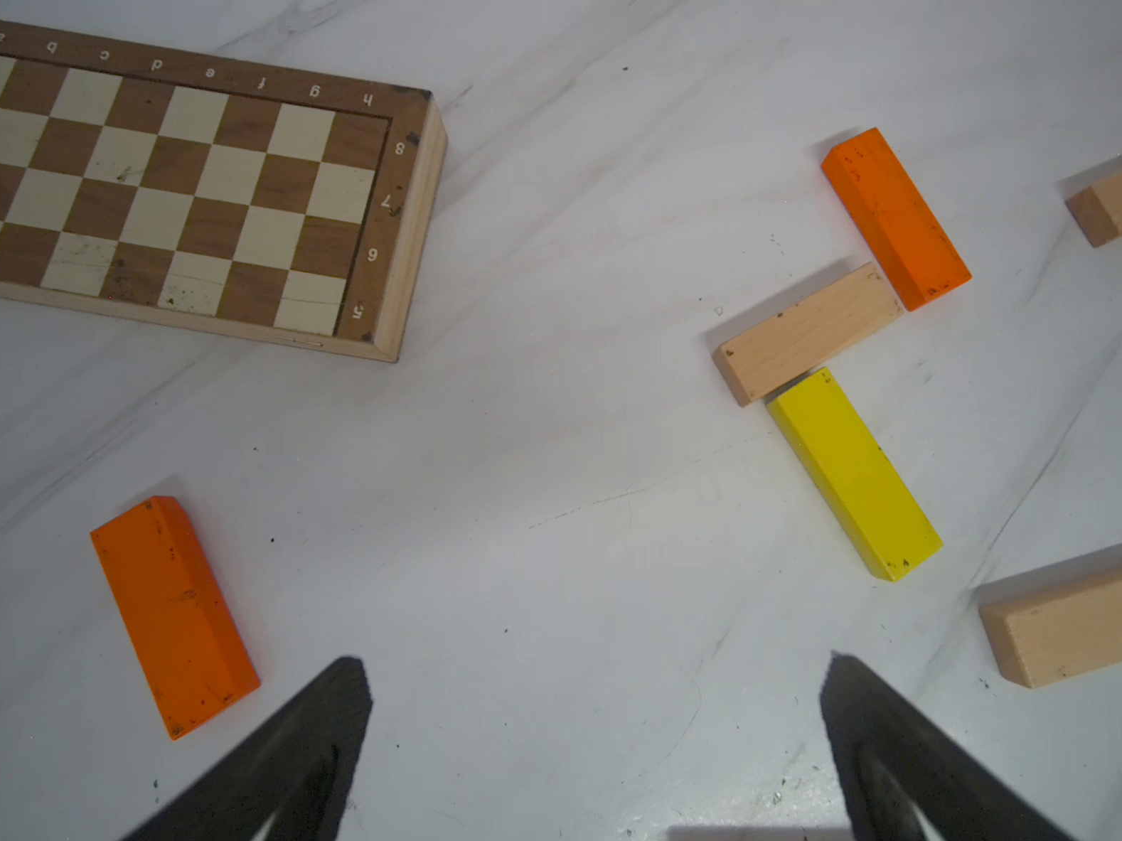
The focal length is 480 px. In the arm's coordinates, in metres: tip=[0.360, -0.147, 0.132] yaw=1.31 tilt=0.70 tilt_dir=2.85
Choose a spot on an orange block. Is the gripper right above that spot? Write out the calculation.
Orange block: at (173, 613)
Spot straight below the gripper: (591, 601)
Error right in the picture: about -0.171 m
Error up in the picture: about -0.002 m
Picture right, in the arm's axes = (cos(yaw), sin(yaw)) = (cos(1.31), sin(1.31)) = (0.258, 0.966)
Picture up, in the arm's axes = (-sin(yaw), cos(yaw)) = (-0.966, 0.258)
Move = error right * picture right + error up * picture up = -0.171 * (0.258, 0.966) + (-0.002) * (-0.966, 0.258) = (-0.042, -0.166) m
Target = tip + move = (0.360, -0.147) + (-0.042, -0.166) = (0.318, -0.313) m
Distance to move = sqrt((-0.042)^2 + (-0.166)^2) = 0.171 m
Lined up (within 0.02 m)? 0.171 >= 0.02, so no
